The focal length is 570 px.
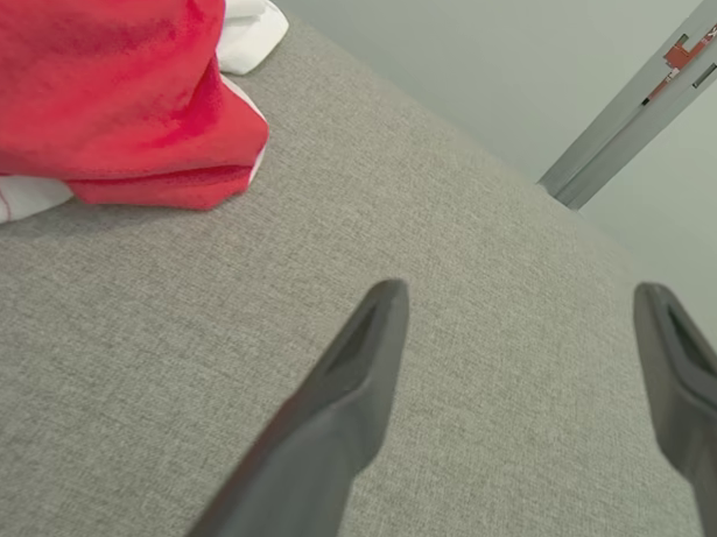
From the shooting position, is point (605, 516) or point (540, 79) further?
point (540, 79)

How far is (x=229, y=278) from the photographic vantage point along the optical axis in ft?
0.782

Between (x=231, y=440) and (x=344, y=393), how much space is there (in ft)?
0.433

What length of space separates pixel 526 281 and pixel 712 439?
0.885ft

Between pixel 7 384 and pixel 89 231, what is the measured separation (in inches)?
2.43

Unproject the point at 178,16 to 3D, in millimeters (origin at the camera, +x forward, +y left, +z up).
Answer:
(246, 68, 99)

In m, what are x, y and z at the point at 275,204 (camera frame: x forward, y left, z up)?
(0.276, 0.036, 0.029)

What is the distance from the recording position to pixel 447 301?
28.6 centimetres

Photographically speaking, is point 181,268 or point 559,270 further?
point 559,270

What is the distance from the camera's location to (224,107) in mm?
248

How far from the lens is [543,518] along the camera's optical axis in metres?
0.229

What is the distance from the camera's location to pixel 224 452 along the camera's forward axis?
0.647 ft

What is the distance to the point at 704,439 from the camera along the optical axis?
0.219 ft

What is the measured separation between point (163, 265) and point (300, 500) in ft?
0.572

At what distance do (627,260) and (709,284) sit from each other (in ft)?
1.449

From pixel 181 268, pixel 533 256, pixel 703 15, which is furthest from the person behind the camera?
pixel 703 15

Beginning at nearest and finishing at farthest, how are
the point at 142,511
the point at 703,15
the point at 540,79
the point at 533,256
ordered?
the point at 142,511
the point at 533,256
the point at 703,15
the point at 540,79

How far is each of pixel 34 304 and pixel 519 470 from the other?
18.7 cm

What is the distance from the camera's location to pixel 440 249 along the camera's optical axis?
310mm

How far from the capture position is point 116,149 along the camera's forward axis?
0.211 meters

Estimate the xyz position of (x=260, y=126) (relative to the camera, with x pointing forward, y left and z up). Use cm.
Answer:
(26.3, 4.0, 6.1)

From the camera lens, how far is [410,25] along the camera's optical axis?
2.245 feet

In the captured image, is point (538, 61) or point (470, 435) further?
point (538, 61)
